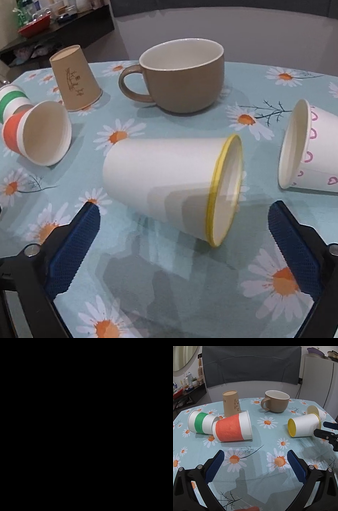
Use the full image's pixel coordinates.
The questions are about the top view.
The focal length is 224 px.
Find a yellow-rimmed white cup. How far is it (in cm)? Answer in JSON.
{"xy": [171, 184], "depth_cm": 12.7}
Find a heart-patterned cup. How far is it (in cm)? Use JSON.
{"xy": [332, 155], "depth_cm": 12.8}
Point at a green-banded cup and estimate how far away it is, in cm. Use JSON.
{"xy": [6, 101], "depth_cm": 26.1}
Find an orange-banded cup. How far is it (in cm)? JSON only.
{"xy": [38, 134], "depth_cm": 21.2}
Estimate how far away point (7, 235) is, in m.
0.167
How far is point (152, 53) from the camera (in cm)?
26.5
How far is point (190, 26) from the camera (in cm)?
81.8
